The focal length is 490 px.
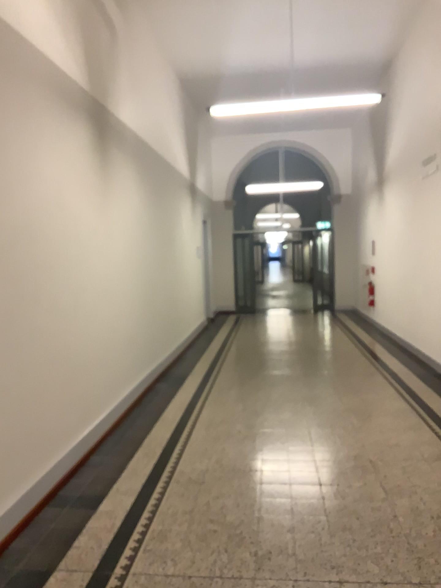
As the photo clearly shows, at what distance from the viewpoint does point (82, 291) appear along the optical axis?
155 inches

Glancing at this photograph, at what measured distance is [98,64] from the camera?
4.49 m

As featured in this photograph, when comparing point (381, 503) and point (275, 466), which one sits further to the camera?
point (275, 466)

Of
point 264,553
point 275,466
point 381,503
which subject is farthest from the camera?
point 275,466

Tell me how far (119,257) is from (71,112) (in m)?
1.53

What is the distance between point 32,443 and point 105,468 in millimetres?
736

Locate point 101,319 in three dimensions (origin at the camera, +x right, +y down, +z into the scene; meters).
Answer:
(-1.05, 0.28, 4.38)

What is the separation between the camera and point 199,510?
3.00 m

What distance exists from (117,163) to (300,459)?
323 centimetres

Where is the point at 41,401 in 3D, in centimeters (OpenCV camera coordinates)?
(-115, 74, 319)

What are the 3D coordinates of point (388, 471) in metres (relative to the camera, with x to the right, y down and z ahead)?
(1.18, 1.28, 3.44)

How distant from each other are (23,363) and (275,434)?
2.20m

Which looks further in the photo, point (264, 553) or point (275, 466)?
point (275, 466)

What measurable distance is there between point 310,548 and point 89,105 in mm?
3738

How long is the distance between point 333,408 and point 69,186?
314 centimetres

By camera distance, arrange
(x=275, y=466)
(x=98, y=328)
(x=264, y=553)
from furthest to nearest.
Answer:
1. (x=98, y=328)
2. (x=275, y=466)
3. (x=264, y=553)

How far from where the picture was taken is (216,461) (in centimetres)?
368

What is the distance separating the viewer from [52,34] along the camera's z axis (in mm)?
3576

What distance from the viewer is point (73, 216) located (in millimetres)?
3814

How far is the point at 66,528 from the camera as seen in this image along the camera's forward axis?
282 cm

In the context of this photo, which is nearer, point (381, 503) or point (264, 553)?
point (264, 553)

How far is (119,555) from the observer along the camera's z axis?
8.40 ft

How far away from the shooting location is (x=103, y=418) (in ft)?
14.2
